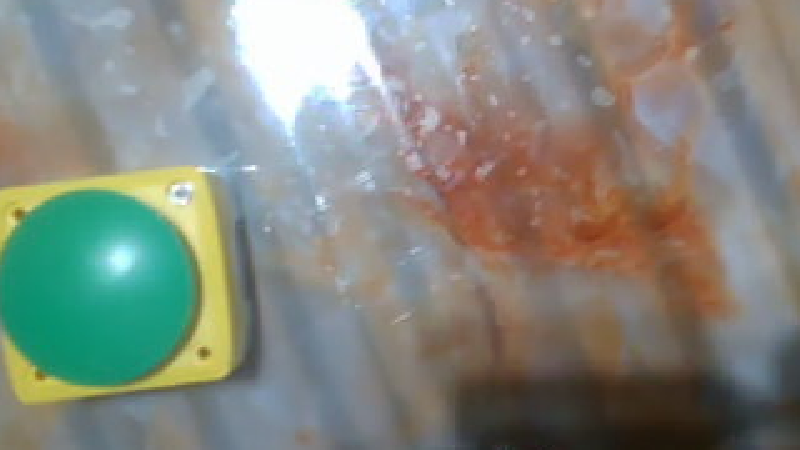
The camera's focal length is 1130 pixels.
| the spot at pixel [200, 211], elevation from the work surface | 0.066 metres |
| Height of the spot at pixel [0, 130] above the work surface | 0.000 metres |
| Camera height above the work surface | 0.426 metres |
